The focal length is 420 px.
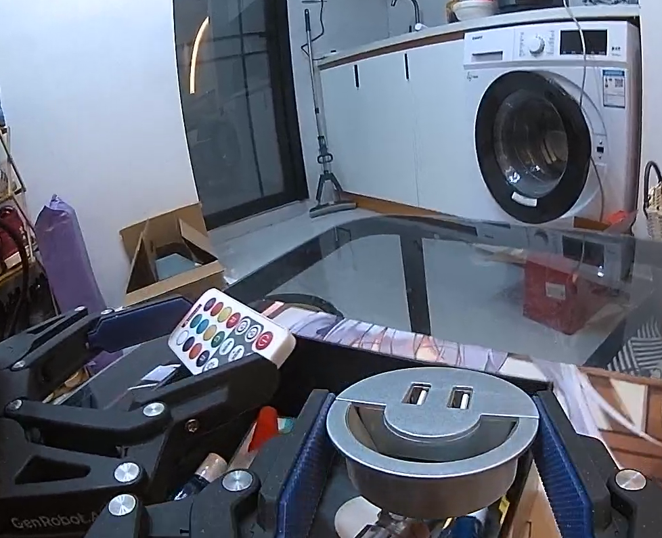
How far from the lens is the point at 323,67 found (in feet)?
7.235

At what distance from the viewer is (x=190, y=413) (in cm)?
12.1

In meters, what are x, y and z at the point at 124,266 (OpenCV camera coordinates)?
(-0.799, -0.023, 1.447)

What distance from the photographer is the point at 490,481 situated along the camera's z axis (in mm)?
86

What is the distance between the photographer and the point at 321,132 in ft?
7.775

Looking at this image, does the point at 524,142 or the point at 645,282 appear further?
the point at 524,142

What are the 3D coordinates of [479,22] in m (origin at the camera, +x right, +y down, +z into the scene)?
(0.460, -0.879, 1.206)

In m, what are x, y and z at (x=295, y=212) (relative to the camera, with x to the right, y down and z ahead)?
(-0.219, -0.334, 2.483)

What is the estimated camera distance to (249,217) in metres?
2.373

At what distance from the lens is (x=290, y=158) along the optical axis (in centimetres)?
240.1

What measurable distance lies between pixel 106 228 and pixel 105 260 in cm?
11.8

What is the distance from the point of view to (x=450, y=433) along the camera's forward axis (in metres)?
0.097

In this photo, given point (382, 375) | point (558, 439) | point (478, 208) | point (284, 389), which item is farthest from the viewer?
point (478, 208)

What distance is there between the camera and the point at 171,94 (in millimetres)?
1369

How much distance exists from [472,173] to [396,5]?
1.469m

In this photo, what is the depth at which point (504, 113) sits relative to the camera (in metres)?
1.196

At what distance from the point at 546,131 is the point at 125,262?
156.8cm

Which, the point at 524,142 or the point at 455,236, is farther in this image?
the point at 524,142

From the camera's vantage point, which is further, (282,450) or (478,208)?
(478,208)

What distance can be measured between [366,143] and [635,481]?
7.060 feet

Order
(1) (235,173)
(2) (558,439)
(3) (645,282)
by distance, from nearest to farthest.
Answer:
(2) (558,439) < (3) (645,282) < (1) (235,173)

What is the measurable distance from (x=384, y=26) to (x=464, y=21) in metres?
1.274

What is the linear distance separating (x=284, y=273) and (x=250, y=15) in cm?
208.6
